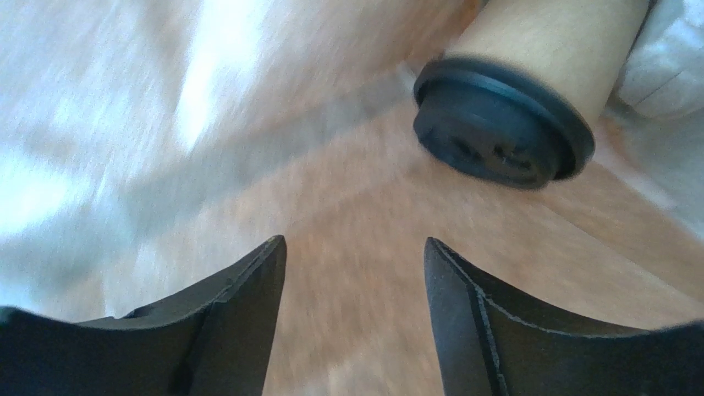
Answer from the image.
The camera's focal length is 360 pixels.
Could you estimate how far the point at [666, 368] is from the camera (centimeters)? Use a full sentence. The distance from the camera to the point at [666, 368] comes out to 3.7 centimeters.
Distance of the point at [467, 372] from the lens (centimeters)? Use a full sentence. From the look of it, the point at [467, 372] is 9.0 centimeters from the camera.
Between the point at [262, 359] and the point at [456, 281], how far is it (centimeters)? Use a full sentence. The actual distance between the point at [456, 281] and the point at [262, 359] is close to 6.5 centimeters.
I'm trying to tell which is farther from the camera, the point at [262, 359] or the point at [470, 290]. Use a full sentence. Given the point at [262, 359] and the point at [470, 290], the farther one from the lens is the point at [262, 359].
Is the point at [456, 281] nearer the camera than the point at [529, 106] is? yes
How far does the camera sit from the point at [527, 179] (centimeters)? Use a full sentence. Relative to the camera, the point at [527, 179] sits at a depth of 18.8 centimeters.
